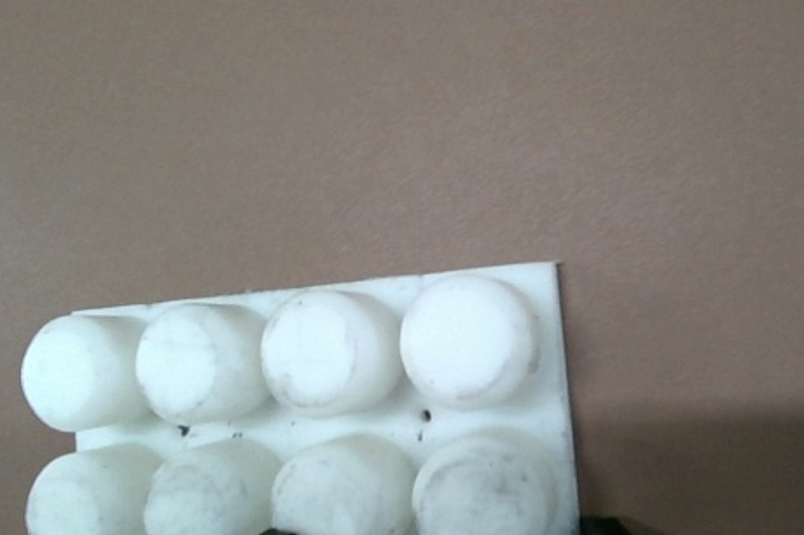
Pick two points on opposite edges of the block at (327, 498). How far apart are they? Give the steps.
Physical size ≈ 12.0 cm
Opposite edges: (28, 522), (575, 480)
Apparent size = sqrt((575 - 28)^2 + (522 - 480)^2) = 549 px
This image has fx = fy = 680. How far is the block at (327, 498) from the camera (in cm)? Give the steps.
Depth = focal length * physical size / apparent size = 680 * 12.0 / 549 = 14.9 cm
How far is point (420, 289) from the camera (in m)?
0.150
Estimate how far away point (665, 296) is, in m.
0.143
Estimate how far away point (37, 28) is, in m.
0.192
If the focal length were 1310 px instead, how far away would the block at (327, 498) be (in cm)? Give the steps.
Depth = focal length * physical size / apparent size = 1310 * 12.0 / 549 = 28.6 cm
